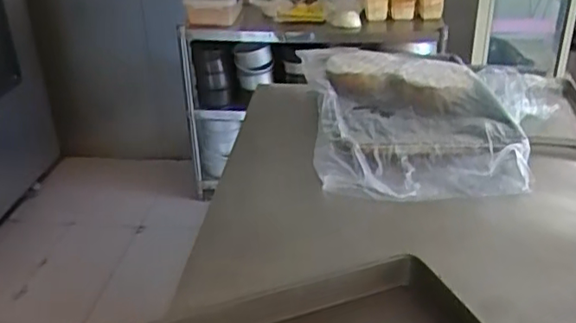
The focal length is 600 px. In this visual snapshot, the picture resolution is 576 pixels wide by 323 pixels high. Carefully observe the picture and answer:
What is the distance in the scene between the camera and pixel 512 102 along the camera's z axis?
150.9cm

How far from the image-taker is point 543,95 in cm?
154.8

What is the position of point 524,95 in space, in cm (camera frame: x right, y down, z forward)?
(59.4, -16.6, 151.5)

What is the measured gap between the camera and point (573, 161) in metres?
1.352

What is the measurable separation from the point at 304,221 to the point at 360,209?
12.5cm

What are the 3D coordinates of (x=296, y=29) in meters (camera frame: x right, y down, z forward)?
(0.034, -0.548, 2.509)

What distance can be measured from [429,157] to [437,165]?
0.040 m

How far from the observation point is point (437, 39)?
8.218ft

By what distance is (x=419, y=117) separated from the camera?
1.508m

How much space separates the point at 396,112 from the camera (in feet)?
4.990

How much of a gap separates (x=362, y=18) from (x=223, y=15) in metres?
0.594

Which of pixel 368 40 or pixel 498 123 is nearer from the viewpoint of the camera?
pixel 498 123

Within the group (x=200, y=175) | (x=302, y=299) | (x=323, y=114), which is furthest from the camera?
(x=200, y=175)

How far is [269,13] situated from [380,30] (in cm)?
53.0

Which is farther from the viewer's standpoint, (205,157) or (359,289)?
(205,157)

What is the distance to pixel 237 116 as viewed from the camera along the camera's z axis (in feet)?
7.640

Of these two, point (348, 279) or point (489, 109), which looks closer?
point (348, 279)

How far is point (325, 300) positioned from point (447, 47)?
5.938ft

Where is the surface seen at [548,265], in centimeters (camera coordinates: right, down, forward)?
(43.7, 17.5, 101.2)

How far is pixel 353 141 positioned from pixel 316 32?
4.190 ft

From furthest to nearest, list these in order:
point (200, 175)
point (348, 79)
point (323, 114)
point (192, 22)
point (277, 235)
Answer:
point (200, 175), point (192, 22), point (348, 79), point (323, 114), point (277, 235)

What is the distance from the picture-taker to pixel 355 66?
1701mm

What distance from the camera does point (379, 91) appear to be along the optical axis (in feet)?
5.294
